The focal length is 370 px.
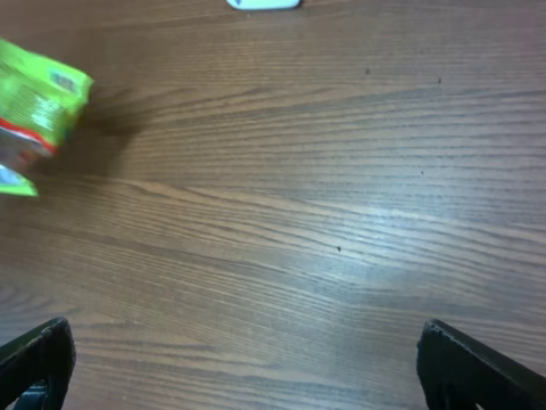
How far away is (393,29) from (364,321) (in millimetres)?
289

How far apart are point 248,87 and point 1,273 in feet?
1.384

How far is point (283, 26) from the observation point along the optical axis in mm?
416

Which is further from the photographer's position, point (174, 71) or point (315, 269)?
point (174, 71)

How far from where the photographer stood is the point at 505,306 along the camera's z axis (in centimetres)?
32.0

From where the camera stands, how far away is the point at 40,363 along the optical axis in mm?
77

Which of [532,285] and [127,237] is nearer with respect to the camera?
[532,285]

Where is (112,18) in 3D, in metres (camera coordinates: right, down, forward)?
(-0.224, -0.259, 0.493)

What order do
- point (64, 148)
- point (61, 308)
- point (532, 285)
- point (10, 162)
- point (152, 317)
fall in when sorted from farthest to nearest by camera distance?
1. point (64, 148)
2. point (61, 308)
3. point (152, 317)
4. point (10, 162)
5. point (532, 285)

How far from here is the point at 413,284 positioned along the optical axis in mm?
341

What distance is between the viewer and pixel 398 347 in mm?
336

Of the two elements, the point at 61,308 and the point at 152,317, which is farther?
the point at 61,308

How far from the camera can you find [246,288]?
382 millimetres

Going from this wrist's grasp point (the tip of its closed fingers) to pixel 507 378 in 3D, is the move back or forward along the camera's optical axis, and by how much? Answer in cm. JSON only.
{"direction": "back", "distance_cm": 2.7}

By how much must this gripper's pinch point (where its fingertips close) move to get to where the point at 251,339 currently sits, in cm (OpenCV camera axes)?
(-1.4, 10.2, 27.8)

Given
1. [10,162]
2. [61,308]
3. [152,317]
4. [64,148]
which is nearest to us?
[10,162]

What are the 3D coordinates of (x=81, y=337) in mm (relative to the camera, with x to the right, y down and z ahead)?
(-233, 161, 430)

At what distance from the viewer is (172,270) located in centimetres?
40.9

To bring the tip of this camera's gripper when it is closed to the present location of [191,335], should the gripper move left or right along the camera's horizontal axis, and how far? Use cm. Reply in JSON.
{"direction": "left", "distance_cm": 8.0}

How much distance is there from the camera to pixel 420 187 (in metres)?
0.352

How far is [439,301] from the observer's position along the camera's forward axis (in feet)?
1.094

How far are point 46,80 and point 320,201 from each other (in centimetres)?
30.8

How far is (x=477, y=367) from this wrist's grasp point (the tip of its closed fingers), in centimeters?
5.2

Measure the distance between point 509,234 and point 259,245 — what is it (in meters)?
0.222

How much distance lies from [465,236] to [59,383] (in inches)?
13.11

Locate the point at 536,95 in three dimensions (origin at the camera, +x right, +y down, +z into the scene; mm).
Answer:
(228, -96, 337)

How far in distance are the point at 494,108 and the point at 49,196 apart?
52.3 centimetres
